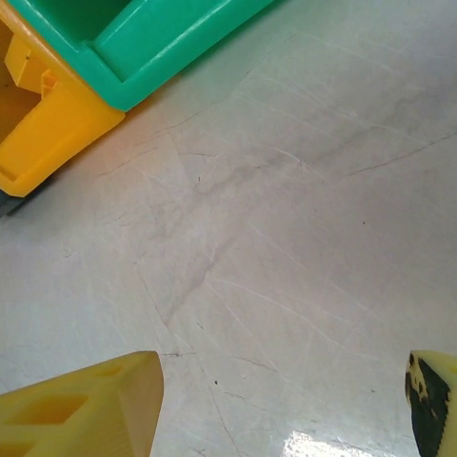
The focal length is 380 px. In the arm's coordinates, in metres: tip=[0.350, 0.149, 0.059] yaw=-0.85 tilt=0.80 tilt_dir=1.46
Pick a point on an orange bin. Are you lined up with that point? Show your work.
Orange bin: at (39, 114)
Going straight down, the gripper lands at: (360, 339)
Offset right in the picture ≈ -0.149 m
Offset up in the picture ≈ 0.104 m
Picture right, in the arm's axes = (cos(yaw), sin(yaw)) = (cos(-0.85), sin(-0.85)) = (0.660, -0.751)
Picture up, in the arm's axes = (-sin(yaw), cos(yaw)) = (0.751, 0.660)
Move = offset right * picture right + offset up * picture up = -0.149 * (0.660, -0.751) + 0.104 * (0.751, 0.660) = (-0.020, 0.181) m
Goal = tip + move = (0.350, 0.149) + (-0.020, 0.181) = (0.330, 0.330) m
Distance to move = sqrt((-0.020)^2 + 0.181^2) = 0.182 m
Lined up (within 0.02 m)? 0.182 >= 0.02, so no
